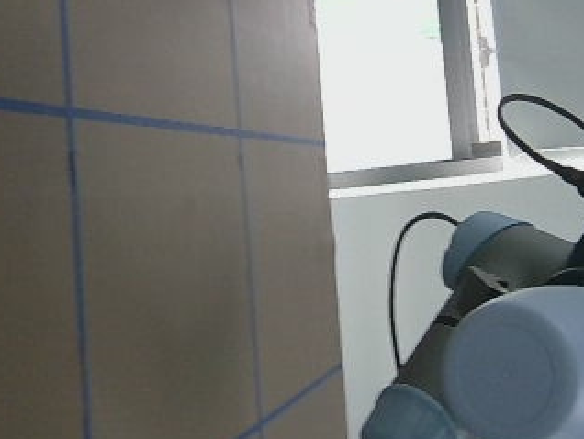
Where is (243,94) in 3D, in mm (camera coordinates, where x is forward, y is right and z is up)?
(1250, -72, 184)

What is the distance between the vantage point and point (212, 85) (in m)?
1.142

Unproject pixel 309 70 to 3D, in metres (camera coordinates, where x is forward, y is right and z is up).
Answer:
(1.575, 0.032, 0.278)

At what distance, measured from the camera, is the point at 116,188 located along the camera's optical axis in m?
0.892

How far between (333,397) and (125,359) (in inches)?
28.03

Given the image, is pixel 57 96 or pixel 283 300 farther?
pixel 283 300

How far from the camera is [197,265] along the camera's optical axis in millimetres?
1064

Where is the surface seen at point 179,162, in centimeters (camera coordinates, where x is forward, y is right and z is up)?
(103.0, -13.6, 6.9)

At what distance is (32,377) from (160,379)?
23.0 centimetres

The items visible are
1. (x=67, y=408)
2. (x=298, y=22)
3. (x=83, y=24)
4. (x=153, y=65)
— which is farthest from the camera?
(x=298, y=22)

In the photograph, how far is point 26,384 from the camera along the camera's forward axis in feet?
2.418

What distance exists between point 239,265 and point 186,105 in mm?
249

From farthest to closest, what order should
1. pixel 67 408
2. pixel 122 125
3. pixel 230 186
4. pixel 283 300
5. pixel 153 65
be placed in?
pixel 283 300
pixel 230 186
pixel 153 65
pixel 122 125
pixel 67 408

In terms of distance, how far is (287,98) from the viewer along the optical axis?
1.444 m

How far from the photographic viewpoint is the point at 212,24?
1.155 meters

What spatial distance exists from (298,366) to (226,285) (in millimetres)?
310

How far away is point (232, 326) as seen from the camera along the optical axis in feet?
3.768

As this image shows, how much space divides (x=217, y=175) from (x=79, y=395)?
0.405 m

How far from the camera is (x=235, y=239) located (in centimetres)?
118.2

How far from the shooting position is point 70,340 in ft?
2.627

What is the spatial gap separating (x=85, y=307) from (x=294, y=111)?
2.394 ft

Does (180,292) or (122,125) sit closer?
(122,125)

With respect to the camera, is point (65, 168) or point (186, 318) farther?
point (186, 318)
